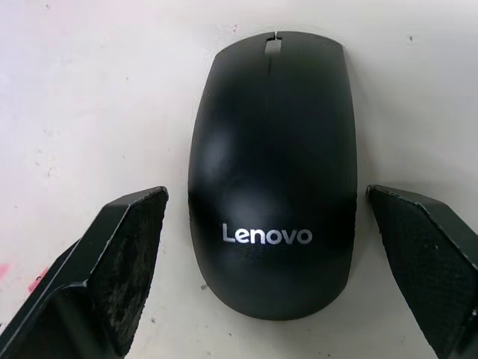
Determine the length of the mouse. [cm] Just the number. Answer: 10.7
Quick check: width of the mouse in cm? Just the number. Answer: 5.4
